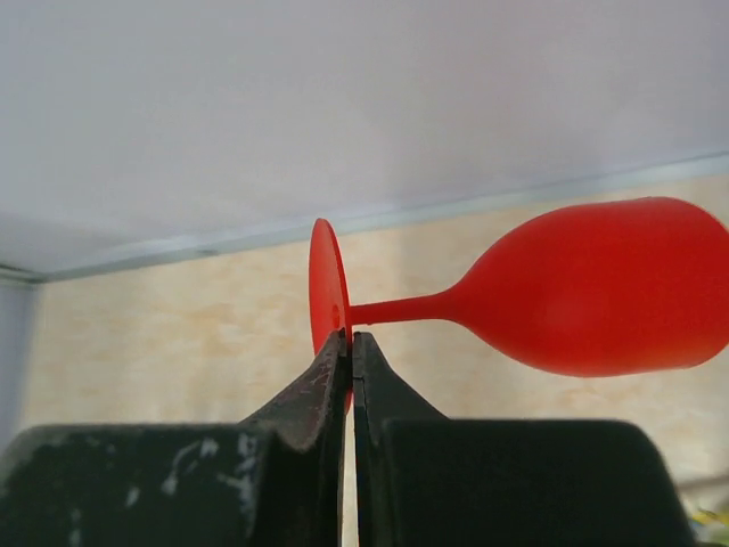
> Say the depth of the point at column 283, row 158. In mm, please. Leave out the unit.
398
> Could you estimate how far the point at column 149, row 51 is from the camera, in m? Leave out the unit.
0.266
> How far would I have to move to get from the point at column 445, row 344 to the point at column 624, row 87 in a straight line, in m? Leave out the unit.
0.258
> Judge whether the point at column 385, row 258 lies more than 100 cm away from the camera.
no
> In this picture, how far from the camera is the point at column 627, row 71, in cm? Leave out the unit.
27.7
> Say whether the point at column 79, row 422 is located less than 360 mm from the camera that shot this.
no
